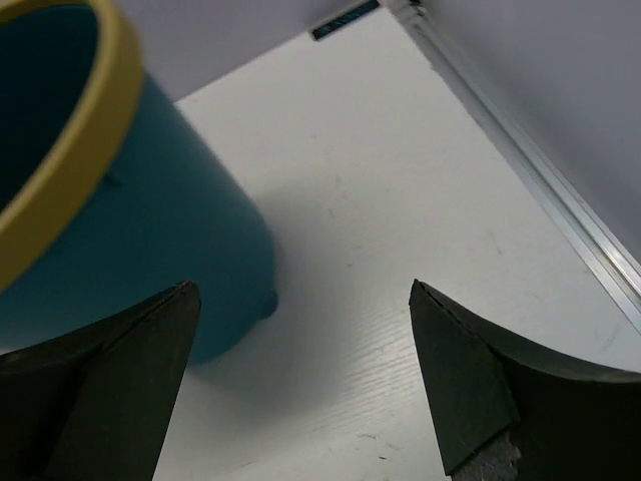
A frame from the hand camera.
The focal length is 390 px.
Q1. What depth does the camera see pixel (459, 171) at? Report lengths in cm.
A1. 40.7 cm.

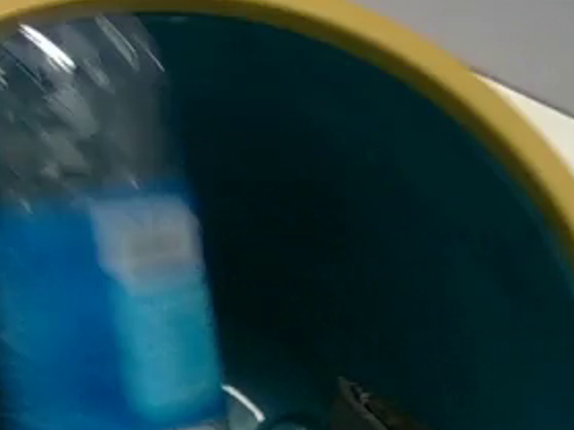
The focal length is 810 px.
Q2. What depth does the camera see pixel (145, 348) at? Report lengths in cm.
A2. 20.1 cm.

